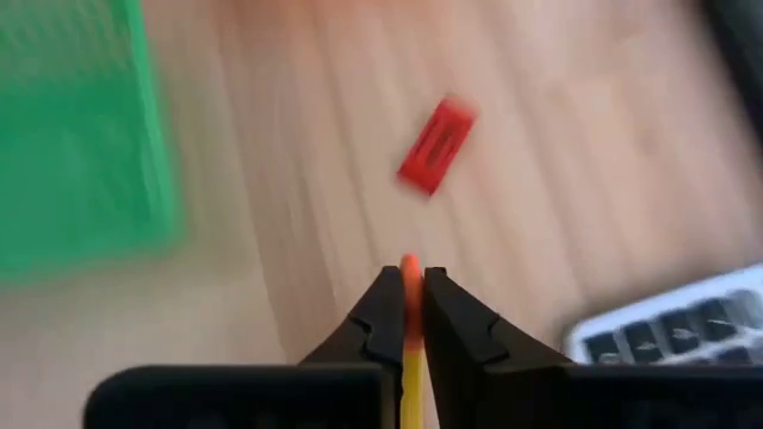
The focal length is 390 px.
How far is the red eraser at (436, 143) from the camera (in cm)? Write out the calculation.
Actual size ≈ 2.1 cm
Edge pixels: (421, 135), (455, 154)
Size in pixels = √((455 - 421)² + (154 - 135)²) = 39 px
Depth = focal length × actual size / size in pixels = 390 × 2.1 / 39 = 21.0 cm
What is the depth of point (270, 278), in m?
0.18
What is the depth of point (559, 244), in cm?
20.4
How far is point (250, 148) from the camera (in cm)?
19.6
